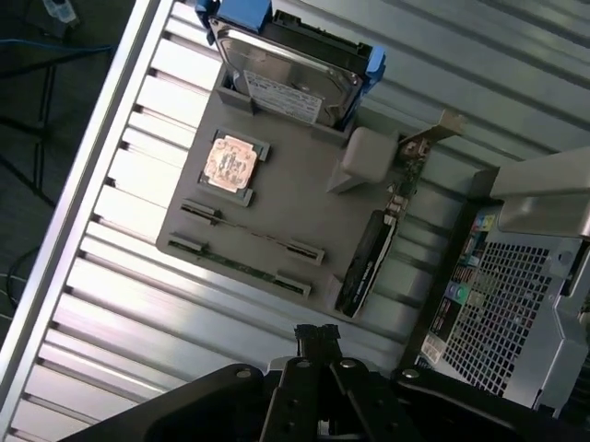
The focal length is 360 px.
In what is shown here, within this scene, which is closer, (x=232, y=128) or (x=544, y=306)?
(x=544, y=306)

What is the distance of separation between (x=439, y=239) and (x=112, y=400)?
378mm

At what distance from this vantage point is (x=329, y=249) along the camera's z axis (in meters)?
0.36

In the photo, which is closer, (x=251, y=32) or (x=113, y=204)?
(x=251, y=32)

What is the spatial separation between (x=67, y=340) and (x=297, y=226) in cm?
26.6

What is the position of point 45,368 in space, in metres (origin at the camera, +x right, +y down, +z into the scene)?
(-0.258, 0.149, 0.373)

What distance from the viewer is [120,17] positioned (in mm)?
1194

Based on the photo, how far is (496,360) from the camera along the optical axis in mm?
252

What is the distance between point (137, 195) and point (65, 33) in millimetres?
1153

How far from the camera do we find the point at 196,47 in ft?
1.20

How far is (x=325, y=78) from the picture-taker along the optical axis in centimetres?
22.9

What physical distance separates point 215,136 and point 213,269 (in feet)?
0.43

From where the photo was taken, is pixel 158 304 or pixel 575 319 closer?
pixel 575 319

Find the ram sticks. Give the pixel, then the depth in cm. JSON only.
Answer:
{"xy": [251, 232], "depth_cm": 35.9}

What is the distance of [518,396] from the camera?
22.1 centimetres

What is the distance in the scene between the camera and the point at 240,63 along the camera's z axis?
254 mm

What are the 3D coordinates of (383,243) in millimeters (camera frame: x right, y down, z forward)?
(71, 14, 291)

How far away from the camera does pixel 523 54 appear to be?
37.1 centimetres
